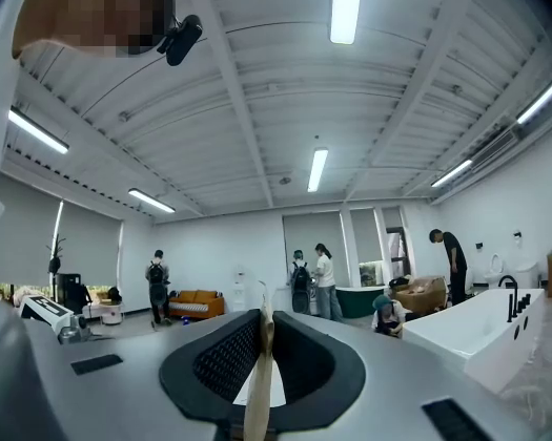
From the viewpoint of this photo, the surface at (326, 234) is 3.93 m away.
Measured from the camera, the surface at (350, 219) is 3.88 m away.
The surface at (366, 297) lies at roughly 2.80 m from the camera.
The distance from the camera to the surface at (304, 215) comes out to 4.11 m.
